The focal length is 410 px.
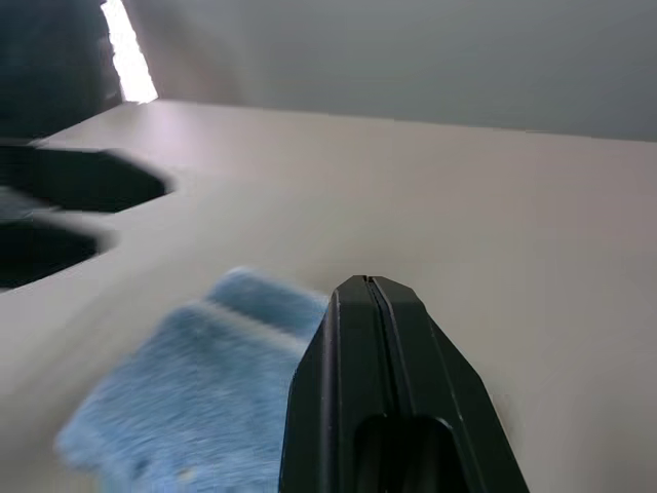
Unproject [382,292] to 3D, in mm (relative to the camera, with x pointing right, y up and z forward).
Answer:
(11, -9, 80)

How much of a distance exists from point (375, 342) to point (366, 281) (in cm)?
2.3

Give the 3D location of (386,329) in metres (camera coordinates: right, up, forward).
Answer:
(0.011, -0.014, 0.070)

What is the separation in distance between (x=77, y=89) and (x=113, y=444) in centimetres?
87.4

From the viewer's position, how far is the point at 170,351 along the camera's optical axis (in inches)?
8.93

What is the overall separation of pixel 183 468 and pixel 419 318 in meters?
0.155

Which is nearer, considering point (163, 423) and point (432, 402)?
point (432, 402)

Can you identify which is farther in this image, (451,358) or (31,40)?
(31,40)

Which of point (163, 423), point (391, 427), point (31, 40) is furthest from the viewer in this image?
point (31, 40)

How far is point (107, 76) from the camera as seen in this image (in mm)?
843

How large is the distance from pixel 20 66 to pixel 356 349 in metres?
1.041

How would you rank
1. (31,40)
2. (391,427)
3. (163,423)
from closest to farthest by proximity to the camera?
(391,427)
(163,423)
(31,40)

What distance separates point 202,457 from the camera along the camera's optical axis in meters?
0.178

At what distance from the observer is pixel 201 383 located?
21.0 centimetres

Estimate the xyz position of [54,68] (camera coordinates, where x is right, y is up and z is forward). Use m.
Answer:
(-0.556, 0.369, 0.825)

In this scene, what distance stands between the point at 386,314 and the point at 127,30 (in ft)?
3.332

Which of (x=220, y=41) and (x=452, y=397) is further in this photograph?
(x=220, y=41)

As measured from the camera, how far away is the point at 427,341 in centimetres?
6.8

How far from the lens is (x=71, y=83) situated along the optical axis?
834 mm

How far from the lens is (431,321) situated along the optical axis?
0.072 meters

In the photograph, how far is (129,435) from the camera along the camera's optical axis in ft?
0.643

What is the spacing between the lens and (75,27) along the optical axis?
32.50 inches
